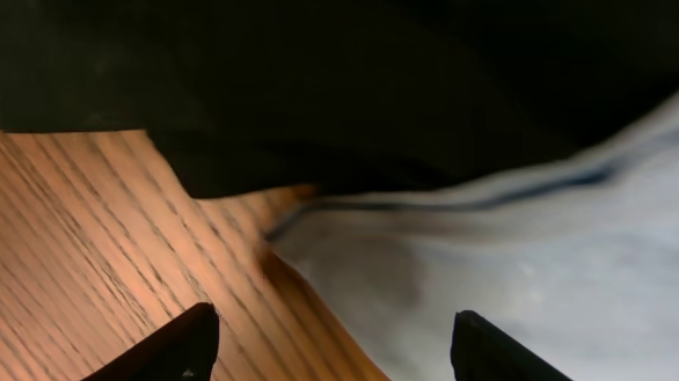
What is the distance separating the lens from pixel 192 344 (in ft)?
0.263

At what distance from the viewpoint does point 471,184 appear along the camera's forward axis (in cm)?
10.8

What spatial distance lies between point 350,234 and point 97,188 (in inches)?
3.03

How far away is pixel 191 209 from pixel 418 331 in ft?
0.264

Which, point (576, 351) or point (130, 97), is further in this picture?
point (576, 351)

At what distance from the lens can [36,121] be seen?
0.093m

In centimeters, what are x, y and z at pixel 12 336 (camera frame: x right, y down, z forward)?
(-10.8, 4.8, 12.3)

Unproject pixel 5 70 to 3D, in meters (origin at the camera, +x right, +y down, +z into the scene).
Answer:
(-0.078, -0.028, 0.087)

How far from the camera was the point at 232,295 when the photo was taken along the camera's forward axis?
119 millimetres

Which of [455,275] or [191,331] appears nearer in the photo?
[191,331]

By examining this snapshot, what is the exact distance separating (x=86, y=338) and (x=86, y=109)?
0.078 m

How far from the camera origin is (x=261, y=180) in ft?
0.338

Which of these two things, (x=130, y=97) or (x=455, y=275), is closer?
(x=130, y=97)

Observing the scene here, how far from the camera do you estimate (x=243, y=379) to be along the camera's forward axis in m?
0.125

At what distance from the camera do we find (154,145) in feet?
0.324

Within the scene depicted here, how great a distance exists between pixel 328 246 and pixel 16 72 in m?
0.089

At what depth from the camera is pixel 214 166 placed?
0.099 metres
